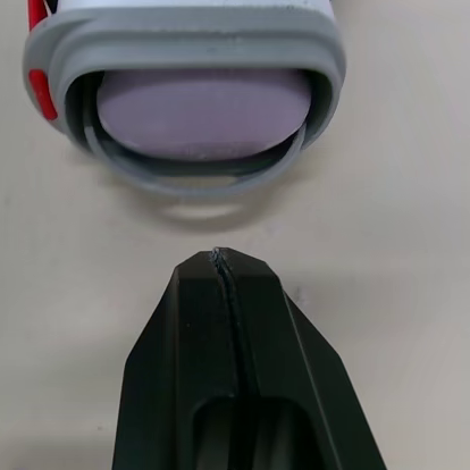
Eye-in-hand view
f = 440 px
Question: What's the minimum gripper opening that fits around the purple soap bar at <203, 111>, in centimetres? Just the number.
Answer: 1.8

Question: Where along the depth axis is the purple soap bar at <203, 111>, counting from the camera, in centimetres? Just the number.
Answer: 8.4

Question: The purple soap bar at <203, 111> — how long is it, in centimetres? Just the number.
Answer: 4.1

